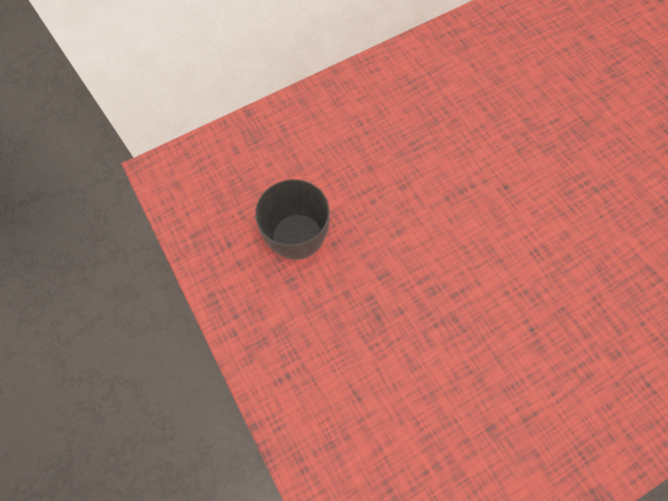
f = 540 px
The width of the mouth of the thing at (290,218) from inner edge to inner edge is 8.5 centimetres.
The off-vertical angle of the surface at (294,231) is 90°.
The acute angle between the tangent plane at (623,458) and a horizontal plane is 0°.
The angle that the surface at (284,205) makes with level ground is 77°.
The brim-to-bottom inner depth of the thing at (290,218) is 7.2 centimetres.
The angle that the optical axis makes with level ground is 67°.
